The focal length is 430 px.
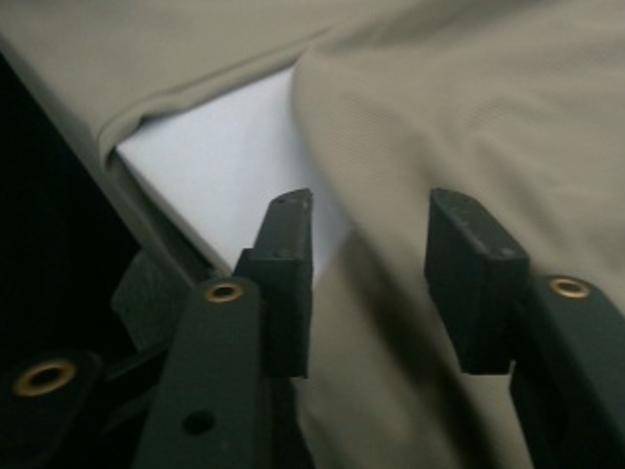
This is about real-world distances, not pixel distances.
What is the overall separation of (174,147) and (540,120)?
14.7 centimetres

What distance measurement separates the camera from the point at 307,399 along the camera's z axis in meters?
0.108

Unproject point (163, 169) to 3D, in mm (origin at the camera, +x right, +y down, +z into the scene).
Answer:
(-59, -26, 171)

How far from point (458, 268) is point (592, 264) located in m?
0.067

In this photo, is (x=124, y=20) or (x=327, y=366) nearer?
(x=327, y=366)

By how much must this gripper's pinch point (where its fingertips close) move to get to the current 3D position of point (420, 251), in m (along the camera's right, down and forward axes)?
(0.017, -0.004, 0.016)

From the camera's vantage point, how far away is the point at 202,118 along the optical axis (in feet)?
0.603

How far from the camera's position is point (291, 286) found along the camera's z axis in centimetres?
7.7

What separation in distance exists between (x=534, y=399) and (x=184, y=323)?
58 millimetres

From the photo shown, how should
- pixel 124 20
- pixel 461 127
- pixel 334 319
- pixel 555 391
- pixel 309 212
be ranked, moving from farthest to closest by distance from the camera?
pixel 124 20 → pixel 461 127 → pixel 334 319 → pixel 309 212 → pixel 555 391

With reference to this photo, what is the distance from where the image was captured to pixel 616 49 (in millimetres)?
176

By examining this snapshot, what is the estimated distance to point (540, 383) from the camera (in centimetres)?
6.6

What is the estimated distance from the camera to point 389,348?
0.115 metres

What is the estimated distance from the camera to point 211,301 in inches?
2.84

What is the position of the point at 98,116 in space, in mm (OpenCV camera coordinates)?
(-90, -50, 184)

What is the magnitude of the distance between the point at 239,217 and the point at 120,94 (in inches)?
3.40

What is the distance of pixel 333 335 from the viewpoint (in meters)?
0.119

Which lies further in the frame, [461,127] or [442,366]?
[461,127]

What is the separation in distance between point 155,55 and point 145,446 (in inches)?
7.66

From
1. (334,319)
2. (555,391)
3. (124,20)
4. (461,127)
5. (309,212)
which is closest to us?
(555,391)

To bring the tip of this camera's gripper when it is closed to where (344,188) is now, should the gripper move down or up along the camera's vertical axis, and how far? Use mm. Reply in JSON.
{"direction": "up", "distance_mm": 24}

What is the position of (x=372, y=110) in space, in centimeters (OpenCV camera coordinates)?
(2.3, -4.8, 16.4)

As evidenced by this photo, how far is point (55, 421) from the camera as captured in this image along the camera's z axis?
0.180 feet

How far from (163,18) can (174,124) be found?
71mm

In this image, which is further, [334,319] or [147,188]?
[147,188]

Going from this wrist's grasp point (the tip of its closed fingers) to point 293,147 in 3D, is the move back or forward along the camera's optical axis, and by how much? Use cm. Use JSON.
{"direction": "forward", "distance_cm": 5.8}

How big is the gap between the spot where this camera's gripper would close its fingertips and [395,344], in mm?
23
